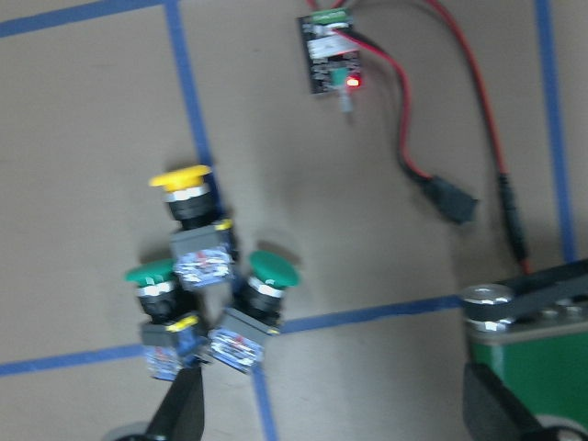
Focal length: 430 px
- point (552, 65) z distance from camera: 28 centimeters.
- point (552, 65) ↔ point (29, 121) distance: 36 centimeters.
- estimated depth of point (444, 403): 32 centimeters.
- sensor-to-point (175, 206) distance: 28 centimeters.
